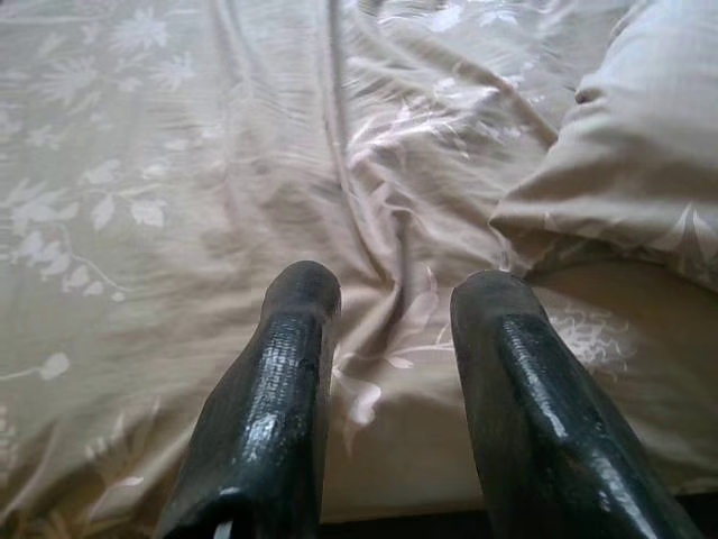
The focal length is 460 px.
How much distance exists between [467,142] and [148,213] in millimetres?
275

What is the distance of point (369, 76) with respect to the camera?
1.423 feet

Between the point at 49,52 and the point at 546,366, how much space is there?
2.115 feet

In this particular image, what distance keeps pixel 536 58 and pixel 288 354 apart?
44.9cm

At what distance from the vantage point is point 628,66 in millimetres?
291

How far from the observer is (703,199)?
0.820 ft

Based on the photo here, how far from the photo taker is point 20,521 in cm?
29.4

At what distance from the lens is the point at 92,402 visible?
0.298 metres

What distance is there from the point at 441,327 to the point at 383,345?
0.136 ft

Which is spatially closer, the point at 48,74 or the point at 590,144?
the point at 590,144

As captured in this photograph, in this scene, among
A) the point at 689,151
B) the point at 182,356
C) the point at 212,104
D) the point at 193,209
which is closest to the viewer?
the point at 689,151

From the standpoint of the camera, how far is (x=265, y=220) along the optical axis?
0.355 m

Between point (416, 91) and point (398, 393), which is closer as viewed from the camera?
point (398, 393)

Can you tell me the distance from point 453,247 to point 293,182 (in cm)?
14.3

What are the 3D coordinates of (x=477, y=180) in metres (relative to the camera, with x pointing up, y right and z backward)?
(0.071, 0.093, -0.354)

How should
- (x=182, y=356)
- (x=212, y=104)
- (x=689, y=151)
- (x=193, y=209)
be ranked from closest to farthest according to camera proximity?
(x=689, y=151) < (x=182, y=356) < (x=193, y=209) < (x=212, y=104)

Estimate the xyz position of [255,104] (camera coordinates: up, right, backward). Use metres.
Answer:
(0.159, -0.103, -0.428)

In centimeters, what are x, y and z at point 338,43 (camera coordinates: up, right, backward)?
(23.9, -2.5, -46.5)

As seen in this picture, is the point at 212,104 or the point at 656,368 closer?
the point at 656,368

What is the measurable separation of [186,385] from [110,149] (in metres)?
0.257

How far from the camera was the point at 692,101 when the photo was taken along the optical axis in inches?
10.02

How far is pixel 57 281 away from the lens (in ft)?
1.138

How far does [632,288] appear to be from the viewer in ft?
0.969
